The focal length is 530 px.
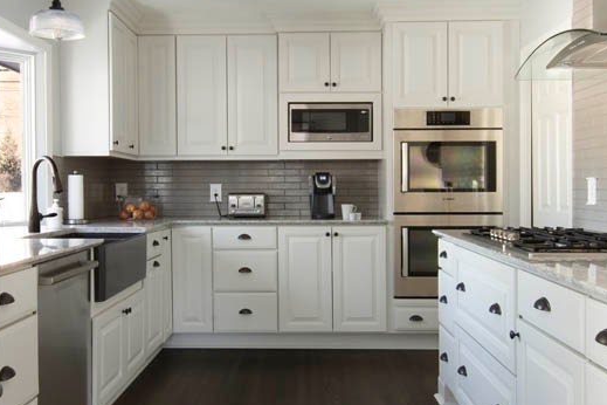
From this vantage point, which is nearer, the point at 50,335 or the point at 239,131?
the point at 50,335

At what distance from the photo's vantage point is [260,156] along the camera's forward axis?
4036 millimetres

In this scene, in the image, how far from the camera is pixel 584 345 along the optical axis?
150 cm

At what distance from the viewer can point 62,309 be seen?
2.14 metres

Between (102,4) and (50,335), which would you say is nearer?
(50,335)

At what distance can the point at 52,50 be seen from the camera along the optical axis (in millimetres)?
3299

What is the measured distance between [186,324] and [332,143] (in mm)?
1702

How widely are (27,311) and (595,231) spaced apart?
2.63 metres

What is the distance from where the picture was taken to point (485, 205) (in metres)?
3.81

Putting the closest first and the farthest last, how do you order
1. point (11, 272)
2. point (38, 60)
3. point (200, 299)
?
point (11, 272), point (38, 60), point (200, 299)

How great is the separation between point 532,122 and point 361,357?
6.63ft

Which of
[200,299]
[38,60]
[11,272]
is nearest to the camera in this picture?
[11,272]

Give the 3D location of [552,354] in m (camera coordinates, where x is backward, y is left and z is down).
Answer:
(-1.69, -0.77, 0.47)

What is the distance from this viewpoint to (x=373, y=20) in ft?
13.1

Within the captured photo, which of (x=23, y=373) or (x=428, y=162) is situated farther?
(x=428, y=162)

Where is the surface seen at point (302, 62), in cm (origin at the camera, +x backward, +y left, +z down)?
(-399, 1, -106)

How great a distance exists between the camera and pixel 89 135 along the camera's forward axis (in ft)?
11.2

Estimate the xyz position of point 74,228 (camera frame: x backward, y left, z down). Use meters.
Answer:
(-3.12, 1.36, 0.15)

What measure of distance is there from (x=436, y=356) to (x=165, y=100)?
8.96ft

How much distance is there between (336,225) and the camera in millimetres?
3814

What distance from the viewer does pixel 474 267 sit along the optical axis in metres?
2.42

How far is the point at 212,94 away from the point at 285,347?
1.97 meters

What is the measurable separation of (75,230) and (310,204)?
183 cm
